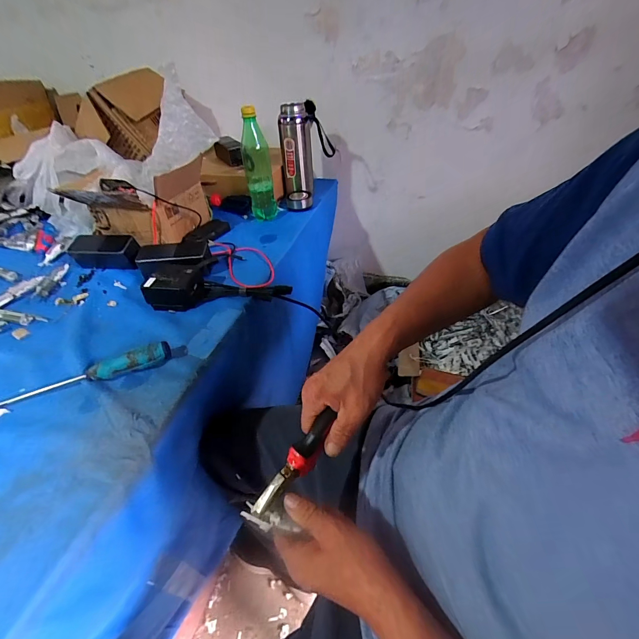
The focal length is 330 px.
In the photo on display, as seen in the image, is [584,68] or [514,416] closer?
[514,416]

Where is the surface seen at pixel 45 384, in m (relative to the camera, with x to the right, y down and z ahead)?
(-0.377, 0.090, 0.456)

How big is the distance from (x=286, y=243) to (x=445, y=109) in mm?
547

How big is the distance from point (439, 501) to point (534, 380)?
0.13 m

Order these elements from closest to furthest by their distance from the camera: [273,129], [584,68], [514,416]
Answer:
[514,416] → [584,68] → [273,129]

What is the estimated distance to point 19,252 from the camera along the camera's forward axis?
2.492ft

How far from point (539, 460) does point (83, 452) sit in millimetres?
449

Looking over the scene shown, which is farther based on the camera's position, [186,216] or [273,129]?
[273,129]

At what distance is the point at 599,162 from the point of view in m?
0.26

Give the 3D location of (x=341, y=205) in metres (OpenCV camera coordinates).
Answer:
(0.070, -0.362, 1.052)

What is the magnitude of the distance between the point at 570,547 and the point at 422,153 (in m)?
0.94

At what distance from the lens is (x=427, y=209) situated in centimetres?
100.4

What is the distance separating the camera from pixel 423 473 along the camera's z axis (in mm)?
305

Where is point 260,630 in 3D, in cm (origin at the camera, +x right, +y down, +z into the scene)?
(-12.9, 68.7, 73.1)

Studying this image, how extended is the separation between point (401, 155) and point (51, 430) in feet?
3.19

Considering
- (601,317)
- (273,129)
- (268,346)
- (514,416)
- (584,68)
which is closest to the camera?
(601,317)

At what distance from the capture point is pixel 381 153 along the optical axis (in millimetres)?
939

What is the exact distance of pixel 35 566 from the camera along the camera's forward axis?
300mm

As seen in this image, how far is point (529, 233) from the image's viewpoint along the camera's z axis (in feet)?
1.01

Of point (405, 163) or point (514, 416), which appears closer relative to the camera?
point (514, 416)

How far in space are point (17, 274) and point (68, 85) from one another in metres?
0.89

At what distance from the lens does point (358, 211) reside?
105.1cm

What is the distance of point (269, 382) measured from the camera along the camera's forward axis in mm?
697
